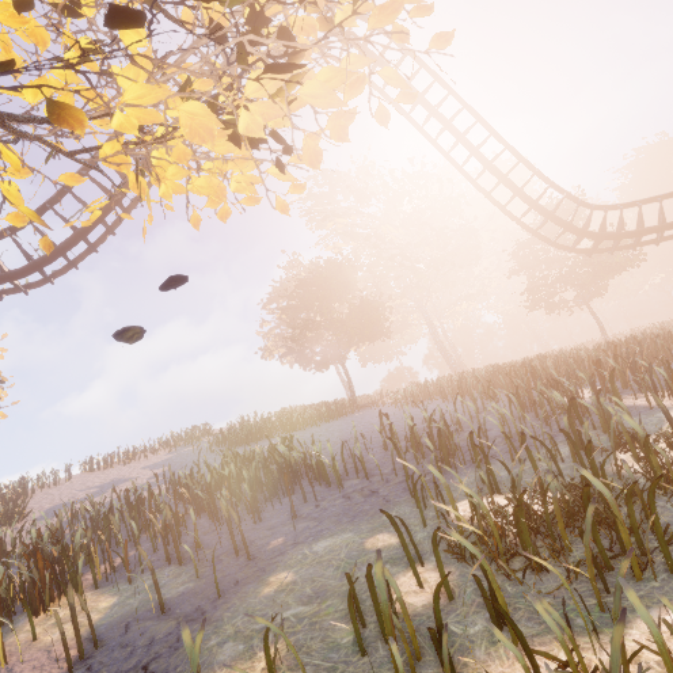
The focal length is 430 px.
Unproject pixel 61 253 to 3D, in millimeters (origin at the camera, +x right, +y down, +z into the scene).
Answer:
(-9280, -2872, 14634)

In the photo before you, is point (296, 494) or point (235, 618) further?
point (296, 494)

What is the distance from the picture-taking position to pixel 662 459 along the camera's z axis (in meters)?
6.27

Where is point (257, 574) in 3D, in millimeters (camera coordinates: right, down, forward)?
(-1209, 3612, 6944)

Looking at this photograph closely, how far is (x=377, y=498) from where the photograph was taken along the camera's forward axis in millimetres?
8675

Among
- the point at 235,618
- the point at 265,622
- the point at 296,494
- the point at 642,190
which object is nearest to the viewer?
the point at 265,622

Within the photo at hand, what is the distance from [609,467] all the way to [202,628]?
246 inches

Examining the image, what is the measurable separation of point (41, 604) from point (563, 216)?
3352 centimetres

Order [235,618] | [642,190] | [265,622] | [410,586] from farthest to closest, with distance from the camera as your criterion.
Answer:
1. [642,190]
2. [235,618]
3. [410,586]
4. [265,622]

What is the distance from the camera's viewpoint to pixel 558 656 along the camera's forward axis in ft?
11.8

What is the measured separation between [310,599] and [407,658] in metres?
1.91

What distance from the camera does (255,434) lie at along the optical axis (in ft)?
84.0

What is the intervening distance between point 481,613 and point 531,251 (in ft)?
106

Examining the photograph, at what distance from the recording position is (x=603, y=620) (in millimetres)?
3835

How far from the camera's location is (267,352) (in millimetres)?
46264

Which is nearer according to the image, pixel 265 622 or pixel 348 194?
pixel 265 622

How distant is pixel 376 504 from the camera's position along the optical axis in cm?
840

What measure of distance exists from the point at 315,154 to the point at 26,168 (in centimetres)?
486

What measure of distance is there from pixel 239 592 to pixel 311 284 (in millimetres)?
27593

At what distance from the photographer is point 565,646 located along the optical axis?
3068 mm

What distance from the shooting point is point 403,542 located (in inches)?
205

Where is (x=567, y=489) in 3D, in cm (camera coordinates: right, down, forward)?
(315, 205, 603)

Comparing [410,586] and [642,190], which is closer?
[410,586]
